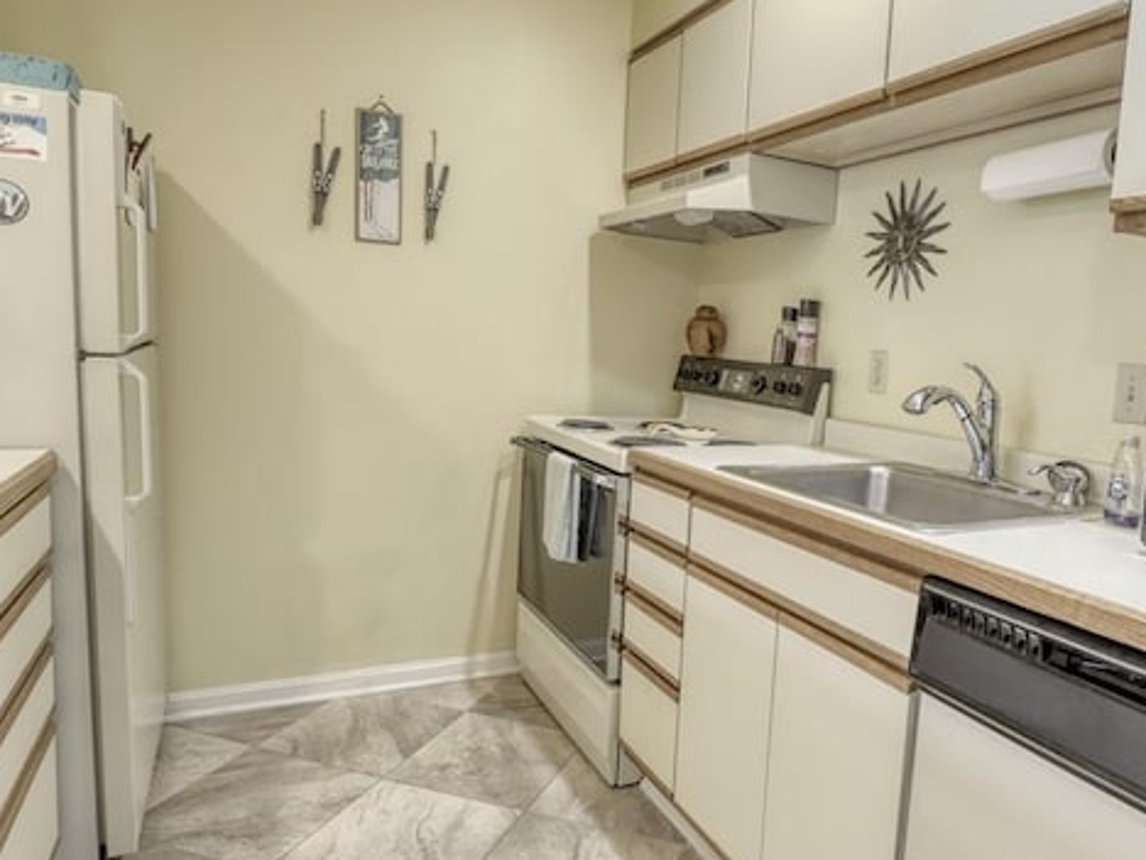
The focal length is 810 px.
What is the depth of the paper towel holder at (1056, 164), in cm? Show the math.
Opposite edges: (980, 178), (1114, 157)
Actual span ≈ 27.3 cm
Span in the image = √((1114 - 980)² + (178 - 157)²) = 136 px
Distance from the camera = focal length × actual span / span in the image = 810 × 27.3 / 136 = 162.6 cm
